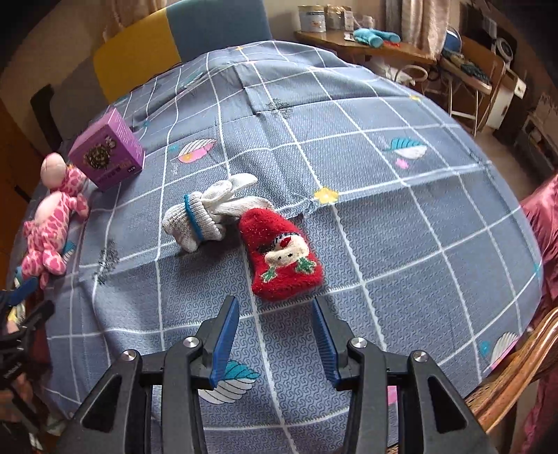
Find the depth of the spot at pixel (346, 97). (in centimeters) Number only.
31.7
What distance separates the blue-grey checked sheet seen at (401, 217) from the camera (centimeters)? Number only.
20.4
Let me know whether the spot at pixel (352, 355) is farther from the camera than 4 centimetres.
yes
